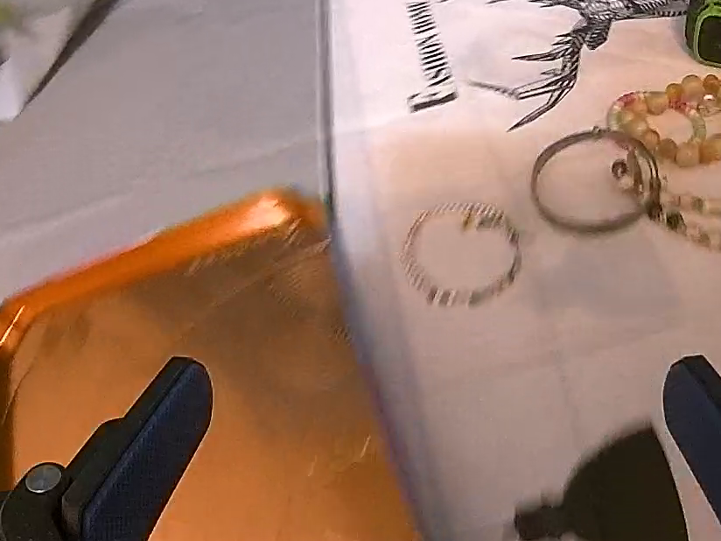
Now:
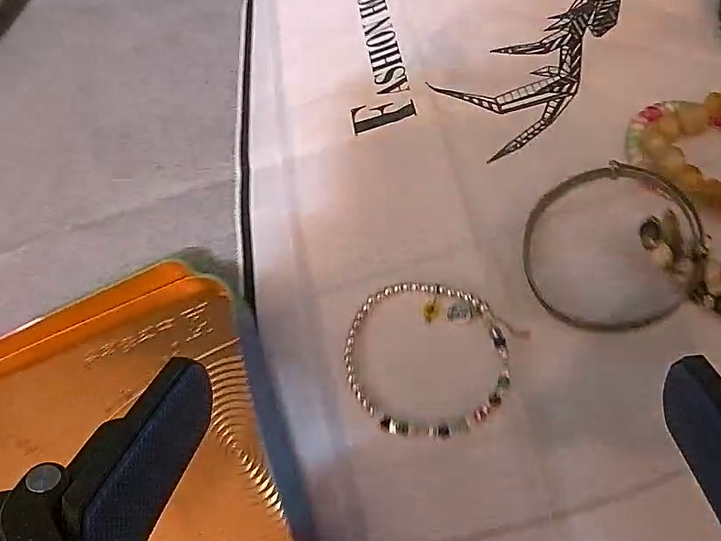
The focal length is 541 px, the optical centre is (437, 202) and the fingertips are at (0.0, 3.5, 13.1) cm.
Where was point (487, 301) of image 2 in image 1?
[505, 215]
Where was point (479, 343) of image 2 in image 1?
[499, 243]
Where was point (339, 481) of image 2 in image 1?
[396, 334]
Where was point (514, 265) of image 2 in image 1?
[525, 193]
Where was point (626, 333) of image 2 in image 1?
[603, 236]
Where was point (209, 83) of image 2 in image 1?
[291, 76]
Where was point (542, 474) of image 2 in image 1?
[544, 328]
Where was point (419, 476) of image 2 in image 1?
[455, 328]
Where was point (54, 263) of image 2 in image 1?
[155, 205]
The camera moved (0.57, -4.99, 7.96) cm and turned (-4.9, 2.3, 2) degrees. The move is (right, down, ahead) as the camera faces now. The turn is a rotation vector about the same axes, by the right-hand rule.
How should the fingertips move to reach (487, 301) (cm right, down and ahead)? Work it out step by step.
Match in image 1: (505, 215)
Lens distortion: small
Without the rotation = (505, 215) rotated by (4.9, -2.3, -2) degrees = (483, 167)
Shift in y = 167 - 301 = -134 px
Pixels from centre = 167 - 202 = -35 px
Depth = (focal length * move down - pixels from centre * move ahead) / shift = (541 * (-4.99) - (-35) * 7.96) / (-134) = (-2699.59 - (-278.6)) / (-134) = -2420.99 / (-134) = 18.1 cm
Right of the camera = (x - centre x) * depth / focal length = (487 - 437) * 18.1 / 541 = 1.7 cm
Down from the camera = (y - centre y) * depth / focal length = (301 - 202) * 18.1 / 541 = 3.3 cm
From the fingertips = (right, down, depth) - fingertips = (1.7, 3.3, 18.1) - (0.0, 3.5, 13.1) = (1.7, -0.2, 5.0) cm
Is that point where the fingertips would close? no
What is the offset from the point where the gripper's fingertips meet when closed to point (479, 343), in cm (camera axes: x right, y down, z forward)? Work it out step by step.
Match in image 1: (499, 243)
Lens distortion: small
Without the rotation = (499, 243) rotated by (4.9, -2.3, -2) degrees = (478, 195)
Shift in y = 195 - 343 = -148 px
Pixels from centre = 195 - 202 = -7 px
Depth = (focal length * move down - pixels from centre * move ahead) / shift = (541 * (-4.99) - (-7) * 7.96) / (-148) = (-2699.59 - (-55.72)) / (-148) = -2643.87 / (-148) = 17.9 cm
Right of the camera ≈ 1.4 cm
Down from the camera ≈ 4.8 cm
From the fingertips = (right, down, depth) - fingertips = (1.4, 4.8, 17.9) - (0.0, 3.5, 13.1) = (1.4, 1.3, 4.8) cm
Is that point where the fingertips would close? no
